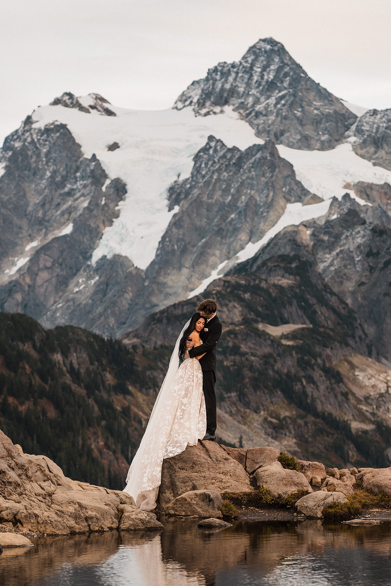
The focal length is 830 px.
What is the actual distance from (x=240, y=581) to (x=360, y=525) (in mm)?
8169

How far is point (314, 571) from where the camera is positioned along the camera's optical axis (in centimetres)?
1688

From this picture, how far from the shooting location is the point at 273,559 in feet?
60.2

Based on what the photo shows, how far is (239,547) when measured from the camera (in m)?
20.0

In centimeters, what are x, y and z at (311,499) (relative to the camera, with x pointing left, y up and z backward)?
(-354, -631, -2527)

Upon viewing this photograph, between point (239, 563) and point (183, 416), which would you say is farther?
point (183, 416)

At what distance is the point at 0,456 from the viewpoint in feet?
73.9

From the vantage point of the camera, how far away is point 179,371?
27.5m

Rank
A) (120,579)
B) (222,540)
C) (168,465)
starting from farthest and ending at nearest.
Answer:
(168,465)
(222,540)
(120,579)

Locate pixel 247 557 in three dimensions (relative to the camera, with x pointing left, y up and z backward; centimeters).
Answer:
(-119, -601, -1881)

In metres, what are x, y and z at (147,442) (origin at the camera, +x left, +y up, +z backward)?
(1.57, -4.88, -27.03)

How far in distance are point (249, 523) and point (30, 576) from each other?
345 inches

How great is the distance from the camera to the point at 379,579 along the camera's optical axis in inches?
636

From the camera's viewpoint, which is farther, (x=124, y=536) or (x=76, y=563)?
(x=124, y=536)

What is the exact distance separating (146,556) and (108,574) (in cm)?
202

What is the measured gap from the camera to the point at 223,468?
2706 cm

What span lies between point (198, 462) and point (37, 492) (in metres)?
5.91

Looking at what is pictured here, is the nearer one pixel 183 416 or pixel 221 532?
pixel 221 532

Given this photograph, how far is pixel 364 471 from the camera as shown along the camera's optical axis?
99.2 ft

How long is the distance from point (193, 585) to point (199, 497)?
919 centimetres

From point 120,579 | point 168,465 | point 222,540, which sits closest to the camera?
point 120,579

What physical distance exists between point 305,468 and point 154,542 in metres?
10.2

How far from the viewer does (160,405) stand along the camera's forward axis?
27.3m
